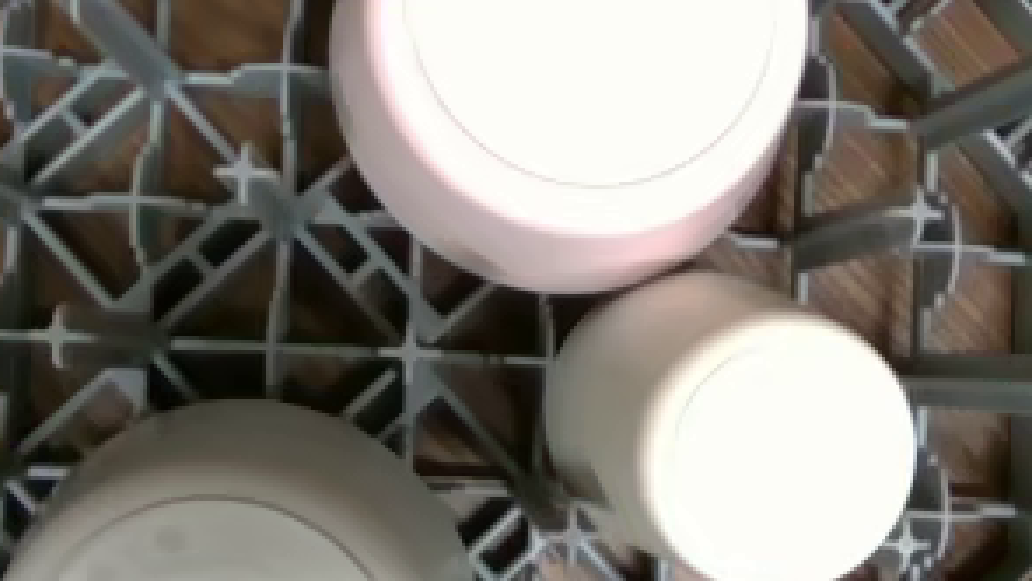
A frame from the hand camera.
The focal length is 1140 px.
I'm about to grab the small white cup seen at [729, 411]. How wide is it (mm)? about 55 millimetres
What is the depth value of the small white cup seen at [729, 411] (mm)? about 224 millimetres
